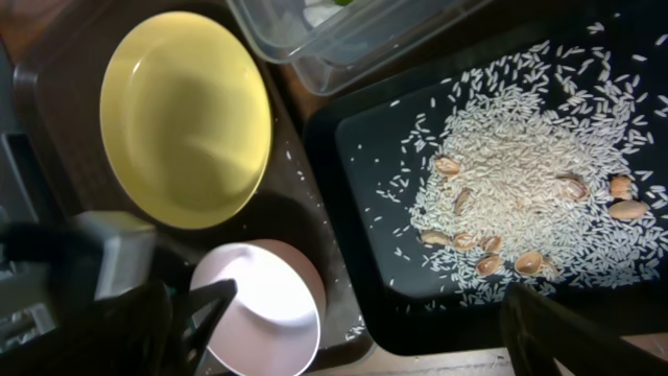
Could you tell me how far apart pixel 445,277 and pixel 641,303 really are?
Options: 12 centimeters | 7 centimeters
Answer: 12 centimeters
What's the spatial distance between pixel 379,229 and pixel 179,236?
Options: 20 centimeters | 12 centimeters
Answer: 20 centimeters
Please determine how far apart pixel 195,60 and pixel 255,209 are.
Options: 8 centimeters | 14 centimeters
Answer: 14 centimeters
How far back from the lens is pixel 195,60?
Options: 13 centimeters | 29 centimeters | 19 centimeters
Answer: 29 centimeters
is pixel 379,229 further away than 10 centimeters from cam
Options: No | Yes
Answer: Yes
